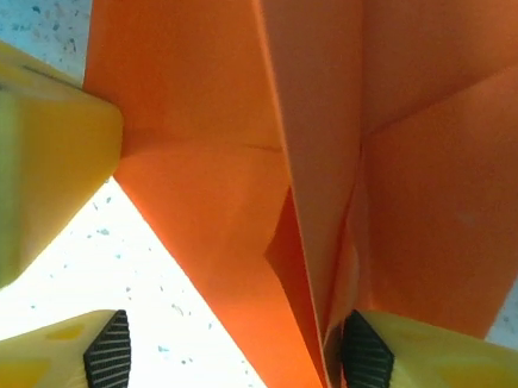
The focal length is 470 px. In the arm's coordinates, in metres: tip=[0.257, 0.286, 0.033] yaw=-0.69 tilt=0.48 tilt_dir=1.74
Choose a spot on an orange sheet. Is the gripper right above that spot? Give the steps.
Orange sheet: at (353, 66)
Going straight down, the gripper lands at: (267, 290)
Gap right in the picture ≈ 0.019 m
Gap up in the picture ≈ 0.053 m
Picture right, in the arm's axes = (cos(yaw), sin(yaw)) = (cos(-0.69), sin(-0.69)) = (0.771, -0.637)
Picture up, in the arm's axes = (-sin(yaw), cos(yaw)) = (0.637, 0.771)
Move = gap right × picture right + gap up × picture up = 0.019 × (0.771, -0.637) + 0.053 × (0.637, 0.771) = (0.048, 0.029) m
New position = tip + move = (0.257, 0.286) + (0.048, 0.029) = (0.305, 0.315) m
Distance to move = √(0.048² + 0.029²) = 0.056 m
Lined up (within 0.02 m)? 0.056 ≥ 0.02, so no
